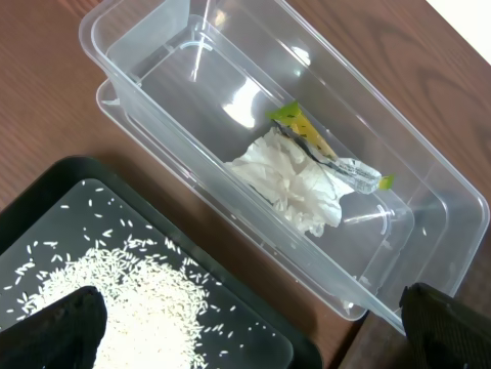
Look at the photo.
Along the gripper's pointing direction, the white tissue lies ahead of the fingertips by 7.7 inches.
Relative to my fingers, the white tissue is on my right.
